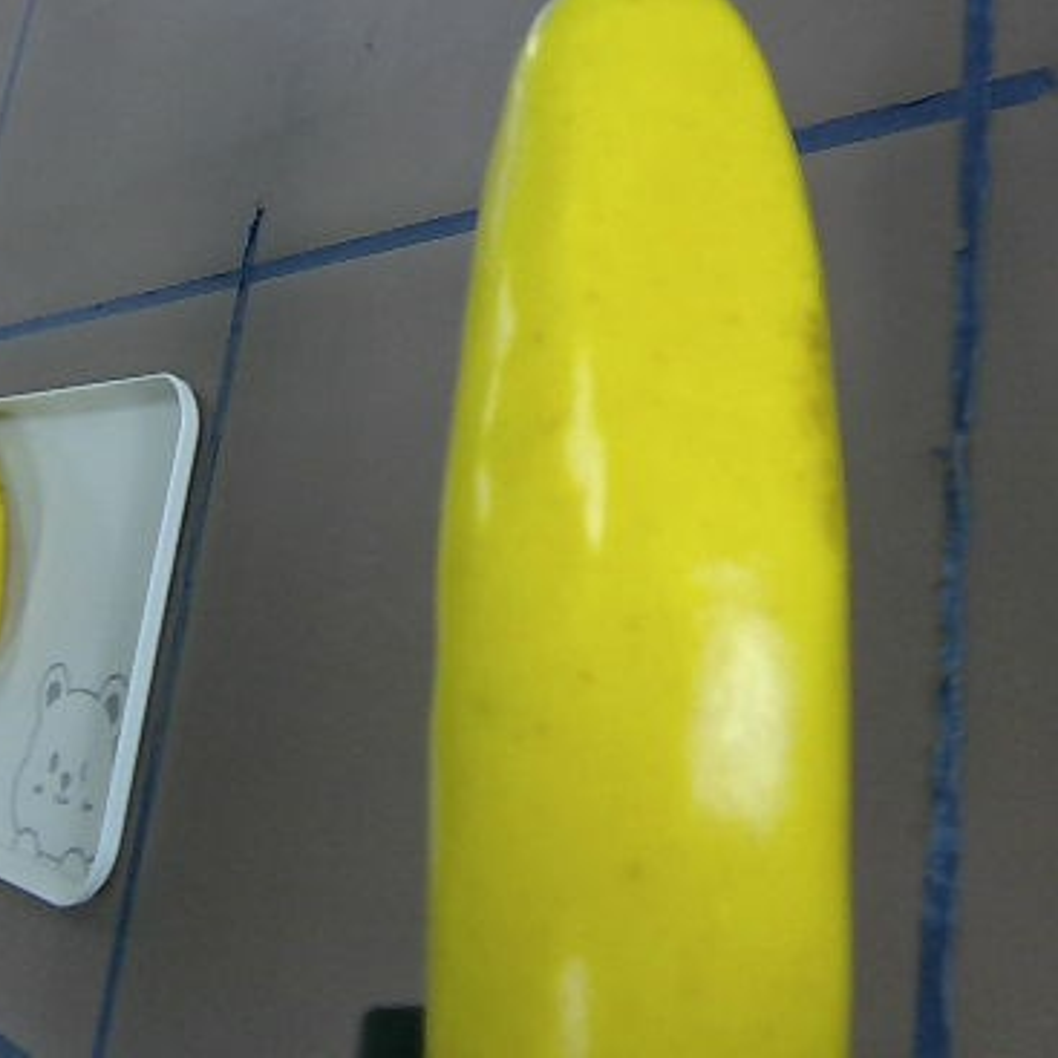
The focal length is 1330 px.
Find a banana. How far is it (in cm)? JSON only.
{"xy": [638, 739], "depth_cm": 10.6}
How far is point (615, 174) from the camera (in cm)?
13.5
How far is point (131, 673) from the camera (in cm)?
67.1
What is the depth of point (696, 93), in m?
0.144
